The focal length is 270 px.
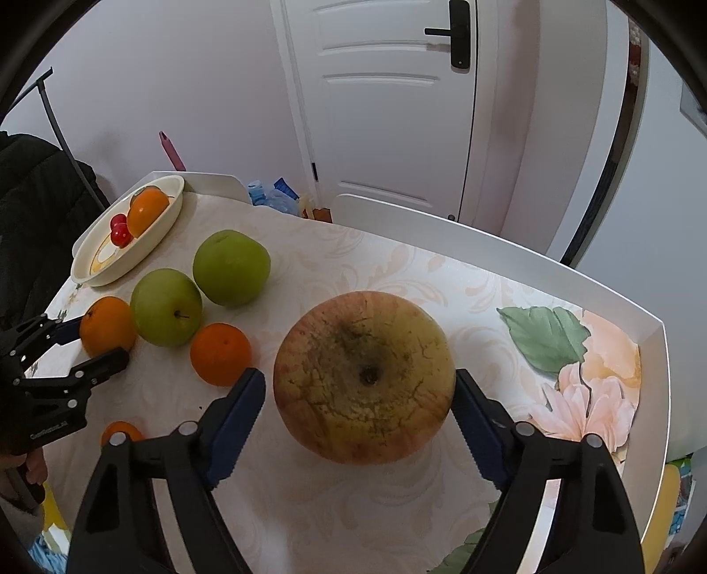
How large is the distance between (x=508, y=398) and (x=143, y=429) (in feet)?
0.74

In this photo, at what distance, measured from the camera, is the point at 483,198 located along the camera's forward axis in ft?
3.06

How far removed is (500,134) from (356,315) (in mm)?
963

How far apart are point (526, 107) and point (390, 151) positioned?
58.3cm

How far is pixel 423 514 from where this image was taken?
94 mm

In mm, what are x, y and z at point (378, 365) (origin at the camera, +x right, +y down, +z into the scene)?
(8, 21, 88)

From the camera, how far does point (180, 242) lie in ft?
0.77

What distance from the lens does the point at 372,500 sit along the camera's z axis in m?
0.10

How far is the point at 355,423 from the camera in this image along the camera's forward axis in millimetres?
79

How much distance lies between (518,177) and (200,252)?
98.6 centimetres

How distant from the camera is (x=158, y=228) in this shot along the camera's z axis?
219mm

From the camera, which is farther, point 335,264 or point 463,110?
point 463,110

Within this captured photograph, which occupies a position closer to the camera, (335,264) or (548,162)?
(335,264)

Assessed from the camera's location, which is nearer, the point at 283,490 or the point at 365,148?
the point at 283,490

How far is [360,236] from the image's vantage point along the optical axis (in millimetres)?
198

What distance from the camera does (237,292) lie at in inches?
6.13

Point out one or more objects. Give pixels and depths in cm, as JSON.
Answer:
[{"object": "big russet apple", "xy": [364, 375], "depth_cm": 8.7}]

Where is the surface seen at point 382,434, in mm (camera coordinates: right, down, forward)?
(9, 42, 78)
